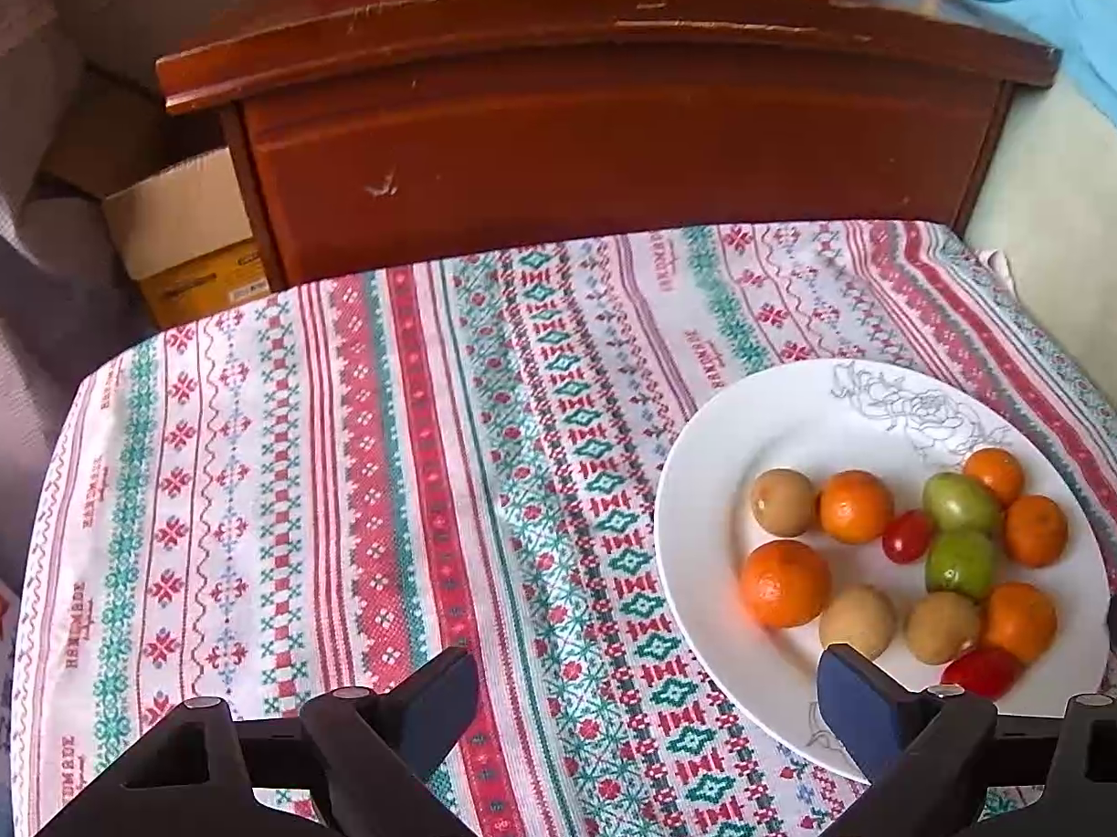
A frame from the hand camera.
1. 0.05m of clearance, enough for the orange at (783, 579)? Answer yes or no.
yes
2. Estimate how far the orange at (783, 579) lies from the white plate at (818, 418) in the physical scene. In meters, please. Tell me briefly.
My estimate is 0.105m.
